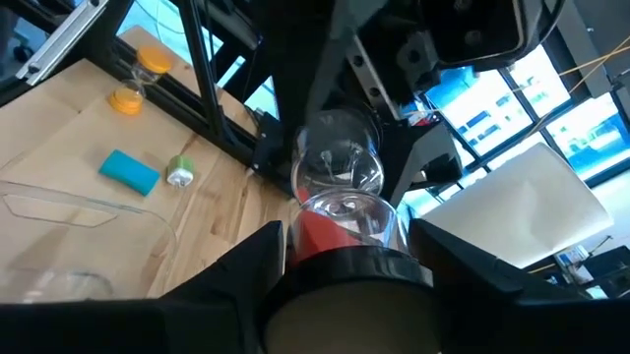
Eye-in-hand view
Estimate depth: the spot at (389, 173). (in inches)
Answer: around 5.9 inches
the spot at (612, 272) further than 210 inches from cam
Answer: no
Depth reading at the spot at (427, 276) (inches)?
Answer: around 2.9 inches
How far does the camera sit from the spot at (46, 200) (inches)?
Answer: around 13.0 inches
If you measured from the camera, how much farther would the spot at (160, 234) be than the spot at (583, 318) (inches)?
Answer: around 14.1 inches
